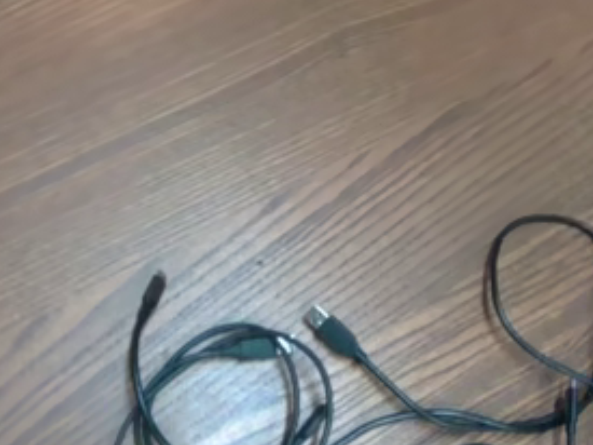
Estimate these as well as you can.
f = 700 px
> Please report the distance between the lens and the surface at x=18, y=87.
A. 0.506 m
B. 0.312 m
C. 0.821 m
A. 0.506 m
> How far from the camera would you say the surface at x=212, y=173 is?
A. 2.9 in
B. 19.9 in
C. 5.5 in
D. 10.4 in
B. 19.9 in
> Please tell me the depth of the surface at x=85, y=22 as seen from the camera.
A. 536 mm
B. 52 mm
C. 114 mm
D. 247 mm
A. 536 mm
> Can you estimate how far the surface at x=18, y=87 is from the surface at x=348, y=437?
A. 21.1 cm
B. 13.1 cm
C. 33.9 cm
C. 33.9 cm
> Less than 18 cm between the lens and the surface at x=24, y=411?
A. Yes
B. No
B. No
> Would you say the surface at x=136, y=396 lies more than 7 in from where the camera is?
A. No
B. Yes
B. Yes
